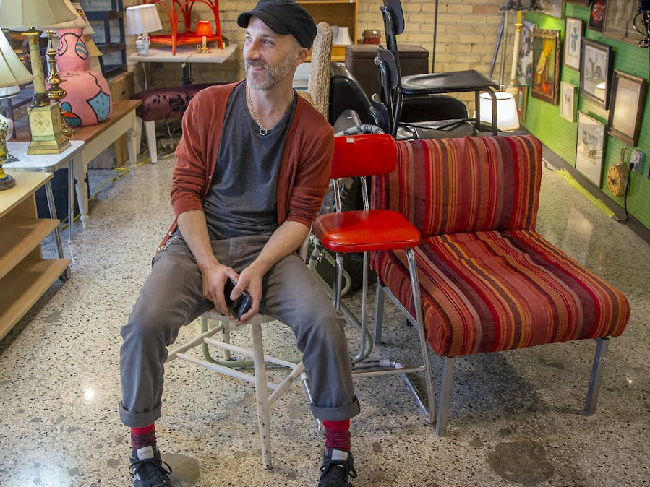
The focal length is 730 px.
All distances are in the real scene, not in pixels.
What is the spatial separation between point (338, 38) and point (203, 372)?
4.43 metres

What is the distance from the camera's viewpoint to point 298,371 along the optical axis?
2288 mm

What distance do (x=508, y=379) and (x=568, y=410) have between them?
9.9 inches

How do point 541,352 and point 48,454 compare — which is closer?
point 48,454

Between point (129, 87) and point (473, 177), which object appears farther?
point (129, 87)

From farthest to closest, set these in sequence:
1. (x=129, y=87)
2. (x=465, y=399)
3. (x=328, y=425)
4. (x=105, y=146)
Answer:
(x=129, y=87) > (x=105, y=146) > (x=465, y=399) > (x=328, y=425)

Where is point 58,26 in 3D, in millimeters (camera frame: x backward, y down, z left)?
(-3516, -1077, 1321)

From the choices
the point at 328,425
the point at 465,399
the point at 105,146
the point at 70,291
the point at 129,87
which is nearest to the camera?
the point at 328,425

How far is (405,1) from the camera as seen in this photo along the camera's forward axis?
6.74 metres

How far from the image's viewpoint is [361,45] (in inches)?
226

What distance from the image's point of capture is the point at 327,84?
378 cm

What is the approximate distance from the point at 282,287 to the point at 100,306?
1416mm

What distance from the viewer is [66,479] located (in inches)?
83.9

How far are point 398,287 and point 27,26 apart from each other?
85.8 inches

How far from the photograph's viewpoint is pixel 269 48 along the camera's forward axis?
7.03ft

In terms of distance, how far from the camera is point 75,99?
13.9 feet

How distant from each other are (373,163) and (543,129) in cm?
388

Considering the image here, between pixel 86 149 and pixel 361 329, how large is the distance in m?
2.02

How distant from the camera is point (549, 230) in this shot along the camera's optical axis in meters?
4.28

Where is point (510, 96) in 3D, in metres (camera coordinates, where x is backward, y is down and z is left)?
(-5.43, -1.07, -1.34)

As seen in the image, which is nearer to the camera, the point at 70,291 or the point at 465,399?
the point at 465,399

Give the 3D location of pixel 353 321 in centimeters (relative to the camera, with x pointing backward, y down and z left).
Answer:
(-312, 33, -12)

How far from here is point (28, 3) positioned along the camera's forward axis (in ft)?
10.9
